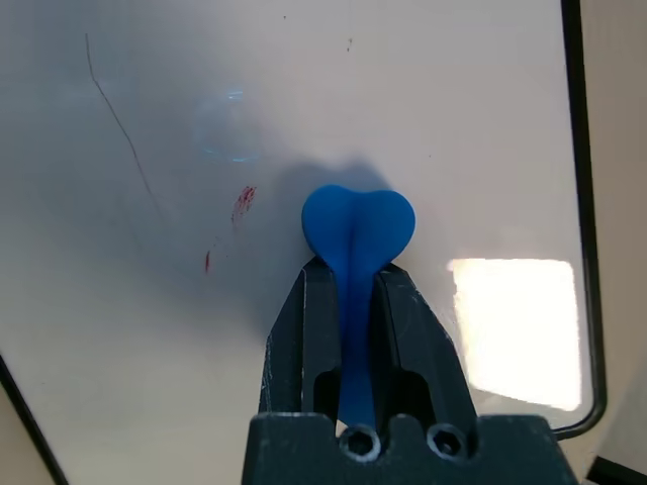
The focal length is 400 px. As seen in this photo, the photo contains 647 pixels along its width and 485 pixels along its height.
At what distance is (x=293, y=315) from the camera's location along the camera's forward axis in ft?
0.295

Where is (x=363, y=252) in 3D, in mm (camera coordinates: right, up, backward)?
(12, -3, -108)

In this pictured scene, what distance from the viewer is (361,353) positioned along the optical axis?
0.108 m

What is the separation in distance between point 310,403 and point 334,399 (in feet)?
0.036

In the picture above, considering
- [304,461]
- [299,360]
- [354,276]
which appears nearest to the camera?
[304,461]

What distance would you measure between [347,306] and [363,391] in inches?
0.94

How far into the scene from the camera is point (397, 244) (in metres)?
0.108

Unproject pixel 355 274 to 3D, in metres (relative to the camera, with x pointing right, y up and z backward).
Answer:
(0.010, -0.009, -0.108)

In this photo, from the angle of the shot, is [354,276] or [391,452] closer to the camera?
[391,452]

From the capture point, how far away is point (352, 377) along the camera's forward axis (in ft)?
0.359

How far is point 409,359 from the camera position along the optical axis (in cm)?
8.0

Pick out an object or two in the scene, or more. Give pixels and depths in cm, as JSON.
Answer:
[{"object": "eraser", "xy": [359, 227], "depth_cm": 10.9}]

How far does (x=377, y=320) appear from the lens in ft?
0.321

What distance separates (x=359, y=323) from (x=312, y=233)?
27mm

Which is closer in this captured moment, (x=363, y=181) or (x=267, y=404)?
(x=267, y=404)

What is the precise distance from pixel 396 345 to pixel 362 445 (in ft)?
0.080

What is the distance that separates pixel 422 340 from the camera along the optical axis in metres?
0.085

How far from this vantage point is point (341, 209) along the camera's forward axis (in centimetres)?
11.0
